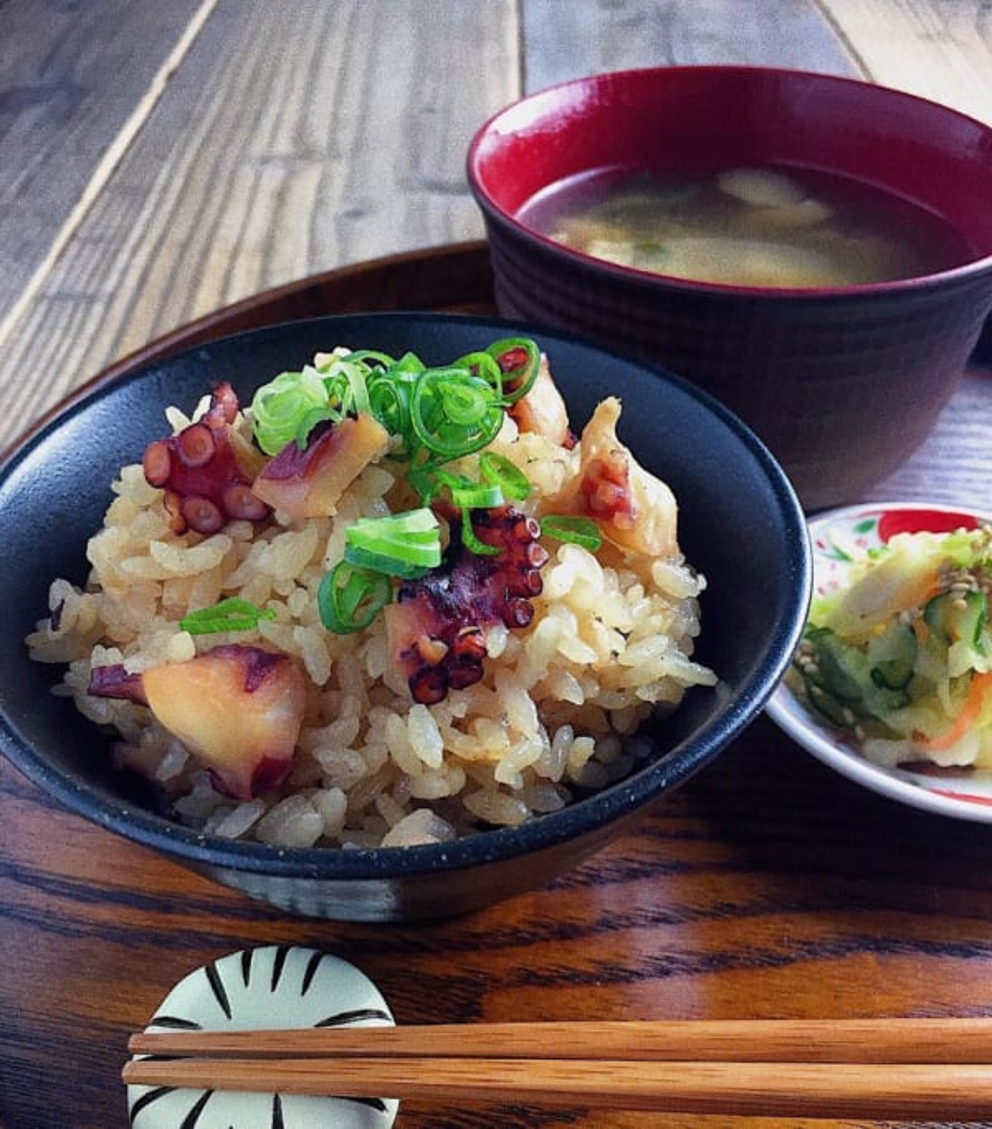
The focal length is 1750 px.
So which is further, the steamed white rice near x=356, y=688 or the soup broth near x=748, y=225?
The soup broth.
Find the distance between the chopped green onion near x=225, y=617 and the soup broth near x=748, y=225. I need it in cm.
16.4 cm.
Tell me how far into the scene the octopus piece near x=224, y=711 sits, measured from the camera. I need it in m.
0.246 m.
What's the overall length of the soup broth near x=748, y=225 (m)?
0.094 m.
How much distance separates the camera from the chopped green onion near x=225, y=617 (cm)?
26.0 cm.
